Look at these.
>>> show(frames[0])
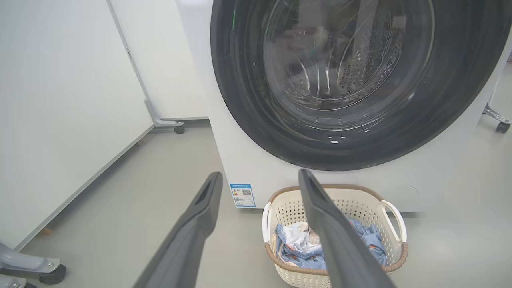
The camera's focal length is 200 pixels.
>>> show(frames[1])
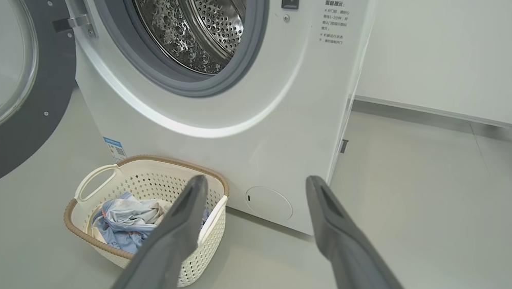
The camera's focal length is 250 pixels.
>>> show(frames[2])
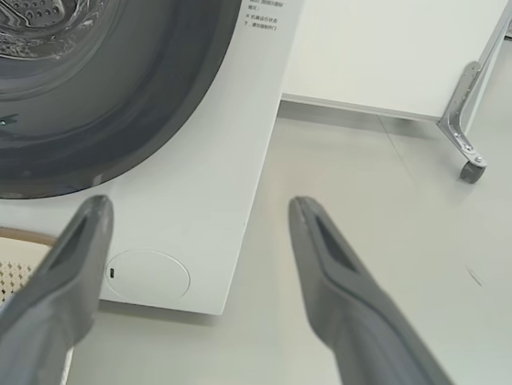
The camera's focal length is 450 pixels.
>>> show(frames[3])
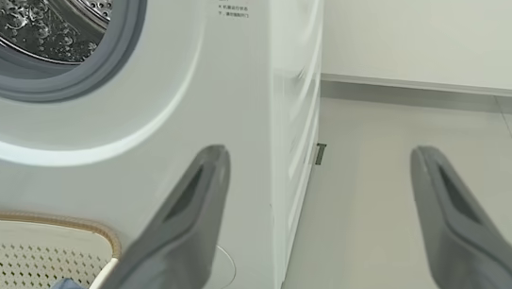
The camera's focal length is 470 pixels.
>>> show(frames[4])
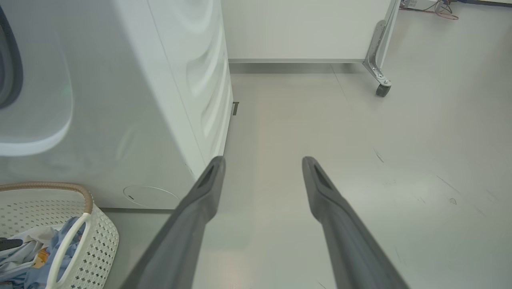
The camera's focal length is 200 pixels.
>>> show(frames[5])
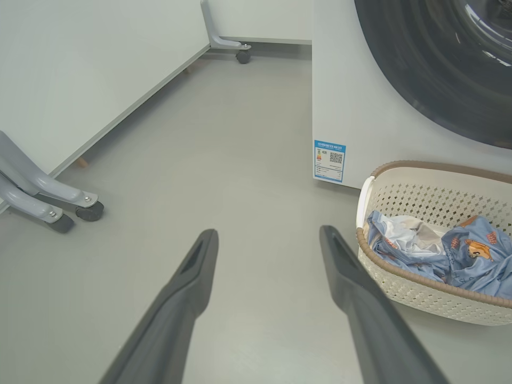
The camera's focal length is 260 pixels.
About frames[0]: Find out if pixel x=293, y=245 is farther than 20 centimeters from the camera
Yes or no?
yes
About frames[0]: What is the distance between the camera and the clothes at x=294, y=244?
Roughly 45.0 centimeters from the viewpoint.
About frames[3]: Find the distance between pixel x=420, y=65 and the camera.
105.6 centimeters from the camera.
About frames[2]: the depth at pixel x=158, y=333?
59.4 centimeters or so.
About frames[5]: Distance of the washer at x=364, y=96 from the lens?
That's 43.1 centimeters.
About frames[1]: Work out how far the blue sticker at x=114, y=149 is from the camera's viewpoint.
Roughly 65.0 centimeters from the viewpoint.
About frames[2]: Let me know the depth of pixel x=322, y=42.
About 105.9 centimeters from the camera.
